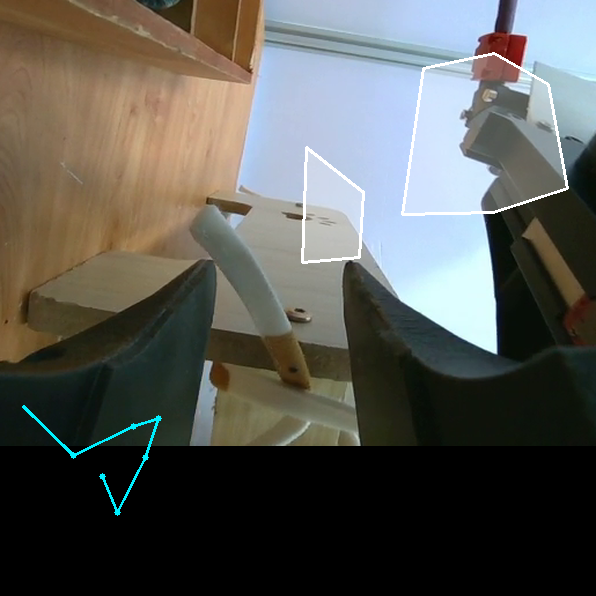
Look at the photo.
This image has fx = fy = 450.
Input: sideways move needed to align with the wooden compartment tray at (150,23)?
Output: 0.029m to the left
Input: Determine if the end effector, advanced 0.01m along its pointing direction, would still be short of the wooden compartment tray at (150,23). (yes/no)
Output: Yes
